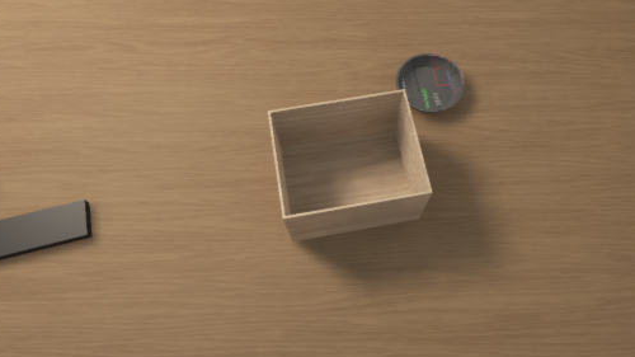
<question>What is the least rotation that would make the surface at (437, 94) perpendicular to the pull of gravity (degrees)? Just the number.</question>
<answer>0</answer>
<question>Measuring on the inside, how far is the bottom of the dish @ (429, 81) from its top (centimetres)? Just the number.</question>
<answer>1.0</answer>
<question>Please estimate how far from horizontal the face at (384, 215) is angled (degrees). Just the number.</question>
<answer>90</answer>
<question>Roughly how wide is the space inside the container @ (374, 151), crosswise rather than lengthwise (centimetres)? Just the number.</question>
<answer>7.6</answer>
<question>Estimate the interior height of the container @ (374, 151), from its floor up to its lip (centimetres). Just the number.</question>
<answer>6.0</answer>
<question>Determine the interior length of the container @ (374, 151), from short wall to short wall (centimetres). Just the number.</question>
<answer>9.5</answer>
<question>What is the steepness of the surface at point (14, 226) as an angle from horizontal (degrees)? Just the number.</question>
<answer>0</answer>
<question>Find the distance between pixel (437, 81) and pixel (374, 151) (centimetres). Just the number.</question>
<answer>8.6</answer>
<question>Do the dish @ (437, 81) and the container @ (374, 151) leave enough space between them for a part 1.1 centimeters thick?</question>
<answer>Yes</answer>
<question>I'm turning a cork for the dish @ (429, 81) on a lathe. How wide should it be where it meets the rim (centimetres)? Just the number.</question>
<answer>5.3</answer>
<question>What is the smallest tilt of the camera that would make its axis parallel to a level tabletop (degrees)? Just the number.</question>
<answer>69</answer>
